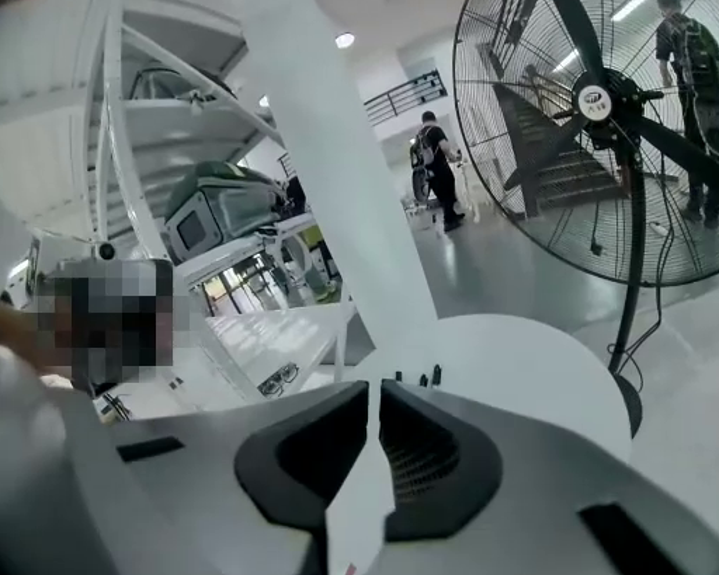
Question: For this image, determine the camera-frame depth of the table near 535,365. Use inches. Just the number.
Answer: 10.9

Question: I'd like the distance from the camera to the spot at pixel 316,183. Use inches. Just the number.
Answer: 23.1

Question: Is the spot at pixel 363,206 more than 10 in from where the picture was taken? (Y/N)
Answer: Y.

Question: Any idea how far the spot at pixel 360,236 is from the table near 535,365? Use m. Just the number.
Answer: 0.542

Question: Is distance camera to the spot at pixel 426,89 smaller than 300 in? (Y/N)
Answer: Y.

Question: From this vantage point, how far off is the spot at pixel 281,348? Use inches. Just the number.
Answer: 31.3

